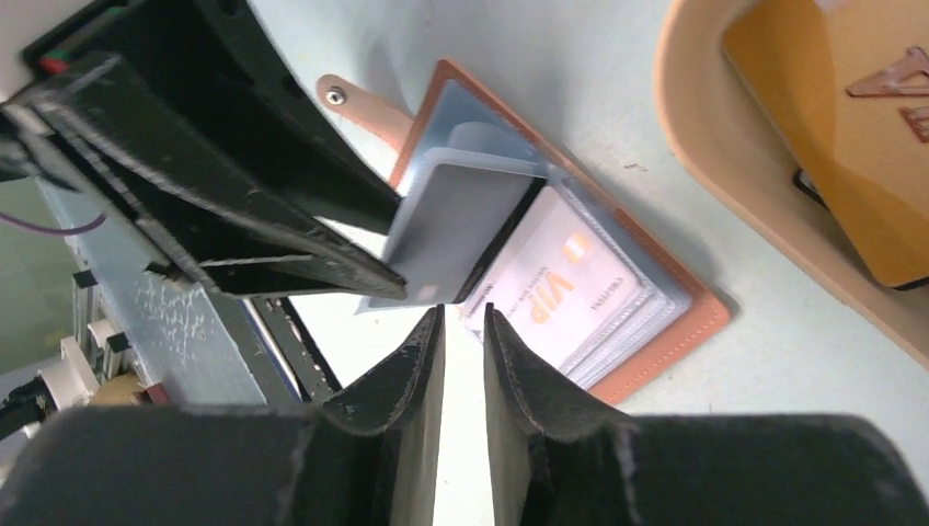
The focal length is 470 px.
How far away from the fingertips is the beige oval tray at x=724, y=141? A rough figure will do.
10 cm
